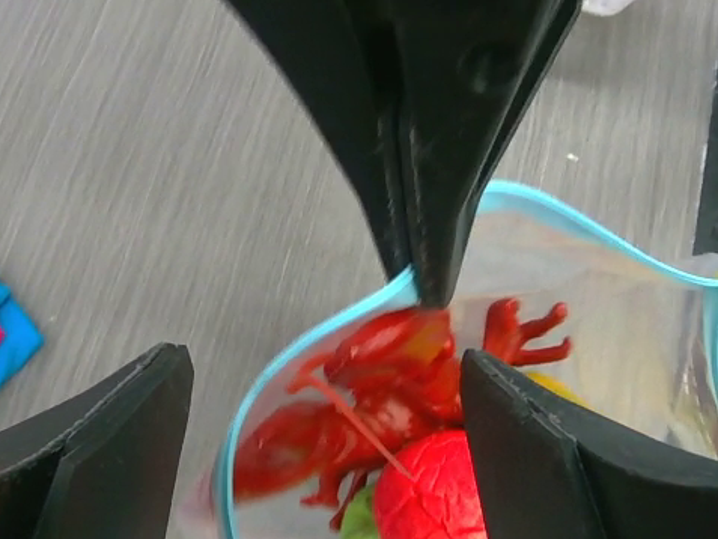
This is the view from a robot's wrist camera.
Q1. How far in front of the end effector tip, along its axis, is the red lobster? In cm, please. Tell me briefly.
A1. 1.4 centimeters or so.

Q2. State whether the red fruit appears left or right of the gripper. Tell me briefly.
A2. Looks like right.

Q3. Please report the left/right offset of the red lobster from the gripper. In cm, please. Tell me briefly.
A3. From here, 2.2 centimeters right.

